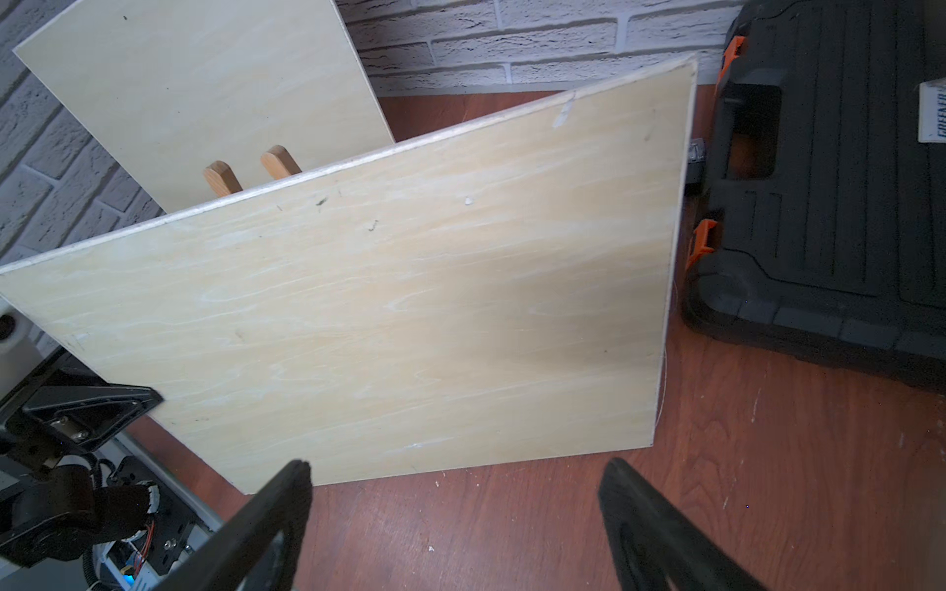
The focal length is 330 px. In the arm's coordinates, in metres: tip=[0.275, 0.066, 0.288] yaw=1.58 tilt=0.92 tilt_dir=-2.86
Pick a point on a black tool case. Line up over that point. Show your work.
Black tool case: pixel (828, 179)
Going straight down, the gripper lands at: (552, 456)
Offset right in the picture ≈ 0.248 m
Offset up in the picture ≈ 0.196 m
Picture right, in the arm's axes = (cos(yaw), sin(yaw)) = (cos(1.58), sin(1.58)) = (-0.009, 1.000)
Picture up, in the arm's axes = (-sin(yaw), cos(yaw)) = (-1.000, -0.009)
Move = offset right × picture right + offset up × picture up = 0.248 × (-0.009, 1.000) + 0.196 × (-1.000, -0.009) = (-0.198, 0.246) m
Goal = tip + move = (0.275, 0.066) + (-0.198, 0.246) = (0.077, 0.312) m
Distance to move = √((-0.198)² + 0.246²) = 0.316 m
Lined up to begin with (within 0.02 m)? 0.316 ≥ 0.02, so no
